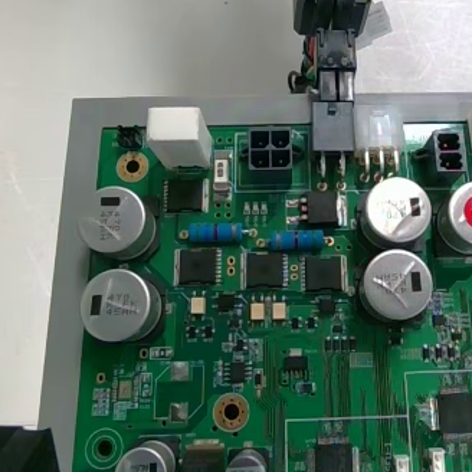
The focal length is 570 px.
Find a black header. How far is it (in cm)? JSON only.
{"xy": [331, 131], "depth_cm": 17.6}
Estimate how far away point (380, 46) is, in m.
0.38
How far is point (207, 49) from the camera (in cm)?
37.9
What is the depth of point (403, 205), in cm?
16.3
